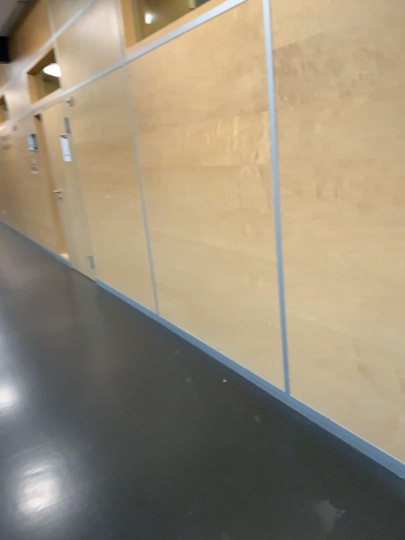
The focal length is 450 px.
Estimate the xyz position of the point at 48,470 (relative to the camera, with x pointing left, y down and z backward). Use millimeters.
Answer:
(731, 986, -2141)

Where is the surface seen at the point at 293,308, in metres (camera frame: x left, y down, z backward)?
(-0.46, 0.22, -2.26)

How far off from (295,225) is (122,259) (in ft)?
8.00

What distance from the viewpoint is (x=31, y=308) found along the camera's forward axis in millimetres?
4488

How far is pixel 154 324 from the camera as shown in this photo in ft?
12.6

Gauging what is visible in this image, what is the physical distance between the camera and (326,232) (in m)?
1.95

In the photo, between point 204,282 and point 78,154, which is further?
point 78,154

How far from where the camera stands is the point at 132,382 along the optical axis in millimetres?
2891

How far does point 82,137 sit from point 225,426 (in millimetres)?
3304

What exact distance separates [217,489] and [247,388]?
82 centimetres

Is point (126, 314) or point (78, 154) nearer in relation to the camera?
point (126, 314)

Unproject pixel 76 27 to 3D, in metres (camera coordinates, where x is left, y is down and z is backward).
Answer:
(1.12, -2.12, -4.01)

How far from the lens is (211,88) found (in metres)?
2.45

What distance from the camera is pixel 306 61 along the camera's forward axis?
184cm

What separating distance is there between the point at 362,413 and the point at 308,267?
2.27 ft

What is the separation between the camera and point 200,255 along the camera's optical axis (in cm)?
295

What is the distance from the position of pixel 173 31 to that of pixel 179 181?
890 millimetres

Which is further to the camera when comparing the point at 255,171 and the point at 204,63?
the point at 204,63

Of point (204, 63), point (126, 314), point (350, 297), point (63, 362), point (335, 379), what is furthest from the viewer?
point (126, 314)

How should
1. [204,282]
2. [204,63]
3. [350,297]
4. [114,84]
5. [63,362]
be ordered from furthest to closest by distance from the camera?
[114,84] > [63,362] > [204,282] > [204,63] > [350,297]

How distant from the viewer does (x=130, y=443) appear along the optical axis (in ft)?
7.46

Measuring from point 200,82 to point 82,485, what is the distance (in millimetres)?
2150

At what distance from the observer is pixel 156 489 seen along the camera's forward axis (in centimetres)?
195
